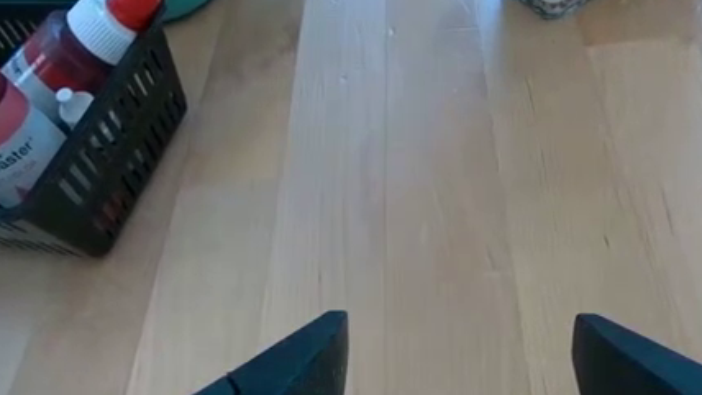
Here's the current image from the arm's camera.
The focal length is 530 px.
Q1. Sideways move to line up with the black bin at (68,220), please.
A: 5.4 in to the left
B: 5.4 in to the right
A1. A

Q2. Sideways move to line up with the red-capped bottle at (74,48), please.
A: 5.6 in to the right
B: 5.6 in to the left
A2. B

Q3. quick one: wrist camera frame, up or down for the fingers to point at the red-capped bottle at (74,48)
A: down
B: up
A3. B

